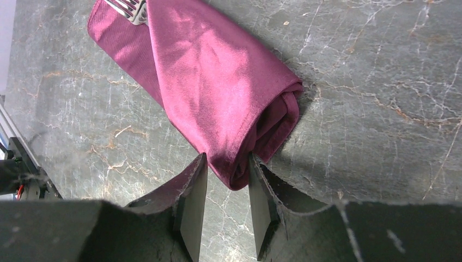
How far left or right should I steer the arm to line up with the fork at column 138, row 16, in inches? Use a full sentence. The left/right displacement of the fork at column 138, row 16 relative to the tool tip is 3.3 in left.
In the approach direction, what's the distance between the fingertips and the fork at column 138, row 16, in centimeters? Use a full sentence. To be level with the fork at column 138, row 16, the gripper must still advance 14.4 cm.
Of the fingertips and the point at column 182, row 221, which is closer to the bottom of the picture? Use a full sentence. The point at column 182, row 221 is closer to the bottom edge than the fingertips.
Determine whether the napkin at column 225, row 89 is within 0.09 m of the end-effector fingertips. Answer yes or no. yes
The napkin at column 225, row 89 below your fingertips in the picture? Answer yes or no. No.
